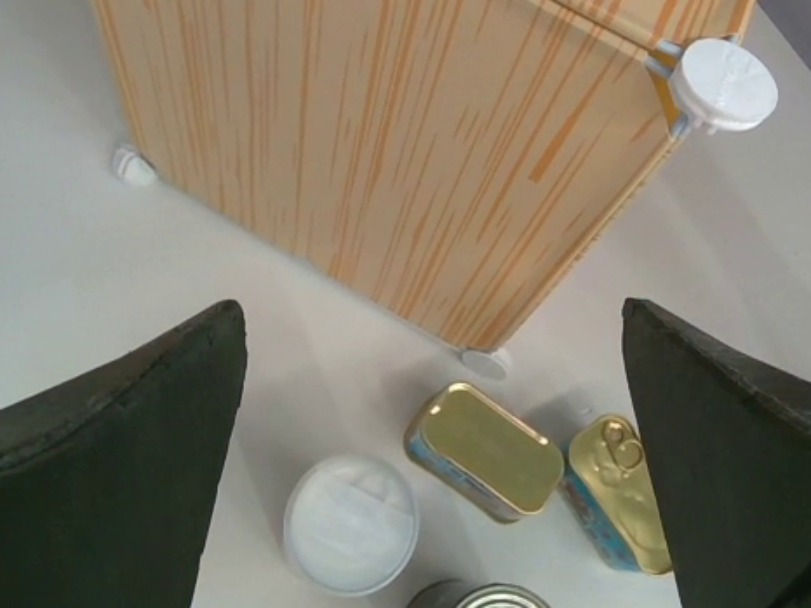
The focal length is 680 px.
<question>Sideways direction to move the gripper toward the white lid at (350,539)?
1) right
2) left</question>
<answer>2</answer>
<question>Direction in the image for moving the white lid to the gold tin at (465,439)? Pick up or down.
1) up
2) down</question>
<answer>1</answer>
<question>what side of the gold tin at (465,439) is the gripper on, horizontally speaking, in this image?
1) right
2) left</question>
<answer>2</answer>
<question>do the fingertips undershoot the gold tin at (465,439) when the gripper goes 7.3 inches forward?
1) No
2) Yes</question>
<answer>1</answer>
